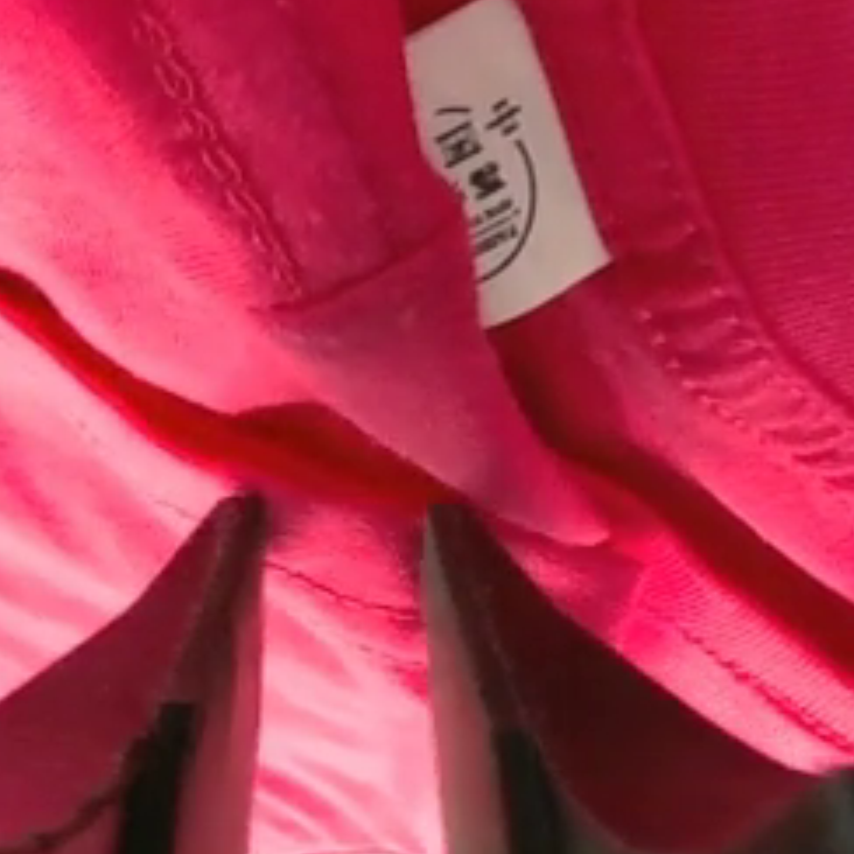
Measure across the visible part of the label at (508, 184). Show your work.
Actual size ≈ 2.6 cm
Endpoints: (449, 15), (548, 299)
Apparent size = √((548 - 449)² + (299 - 15)²) = 301 px
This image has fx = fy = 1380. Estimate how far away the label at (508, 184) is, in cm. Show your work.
Distance from the camera = focal length · actual size / apparent size = 1380 · 2.6 / 301 = 11.9 cm
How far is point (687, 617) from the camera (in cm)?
16.0
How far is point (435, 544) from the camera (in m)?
0.13
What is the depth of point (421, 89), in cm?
10.9
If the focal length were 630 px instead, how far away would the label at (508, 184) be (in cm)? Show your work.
Distance from the camera = focal length · actual size / apparent size = 630 · 2.6 / 301 = 5.4 cm
